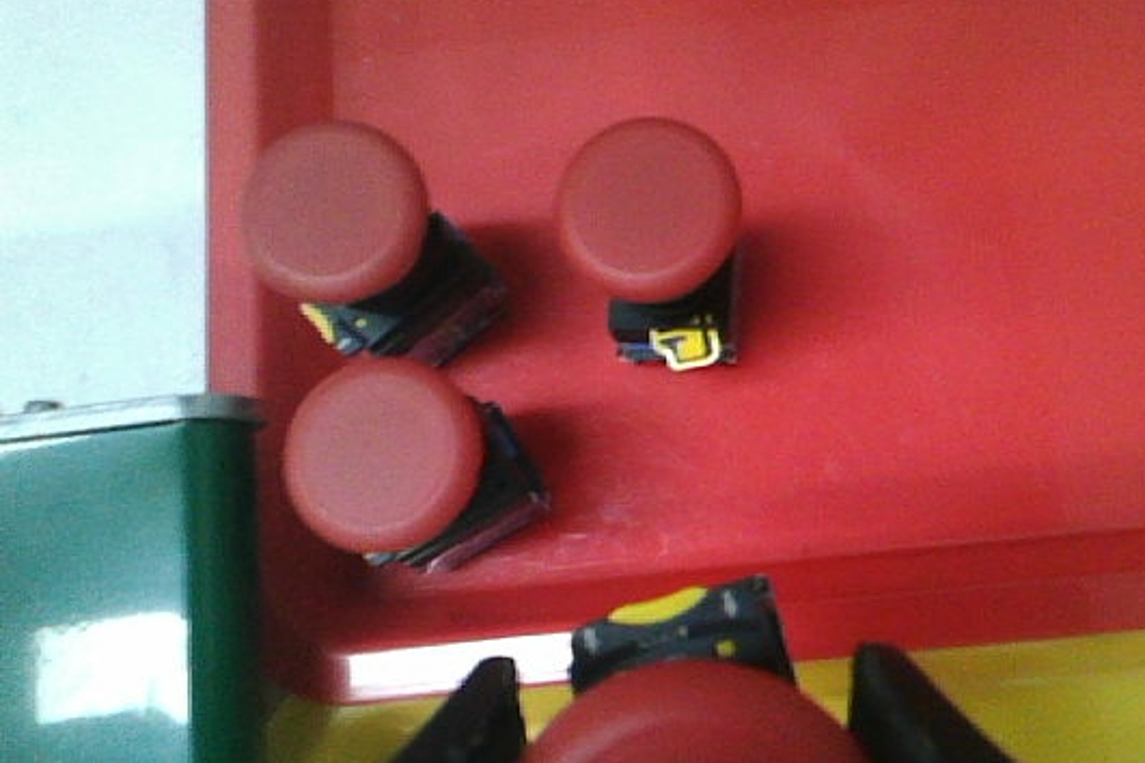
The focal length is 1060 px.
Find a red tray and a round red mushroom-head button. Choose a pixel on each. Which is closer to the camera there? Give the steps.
Red tray: pixel (1051, 389), depth ≈ 27.9 cm
Round red mushroom-head button: pixel (333, 212), depth ≈ 21.4 cm
Comparison: 21.4 < 27.9
Closer: round red mushroom-head button
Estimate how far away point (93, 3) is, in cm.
31.1
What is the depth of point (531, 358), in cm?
28.1
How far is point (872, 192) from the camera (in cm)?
29.0
